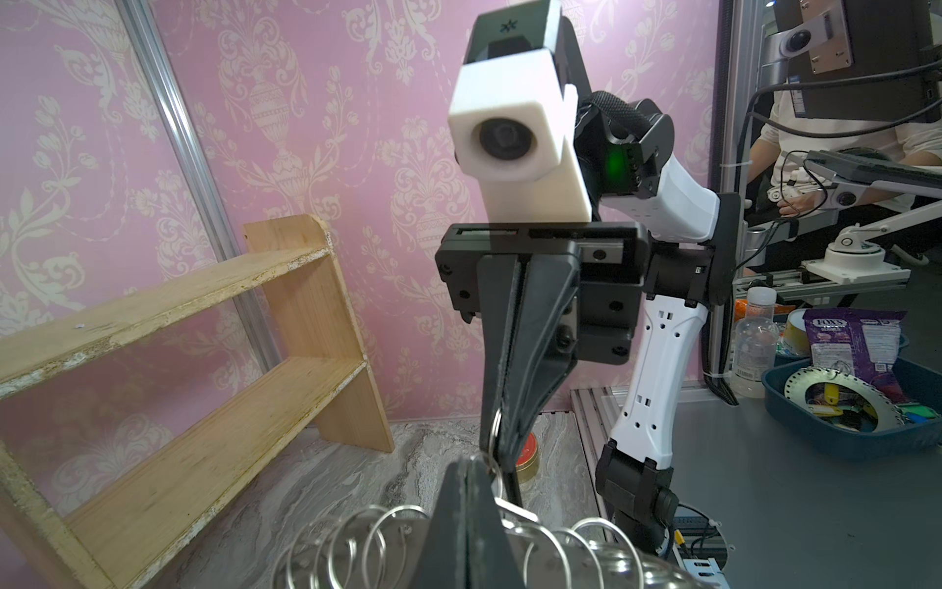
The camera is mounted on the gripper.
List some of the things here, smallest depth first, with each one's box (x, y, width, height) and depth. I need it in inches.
- wooden shelf: [65, 357, 301, 231], 14.7 in
- clear plastic bottle: [729, 287, 51, 111], 24.9 in

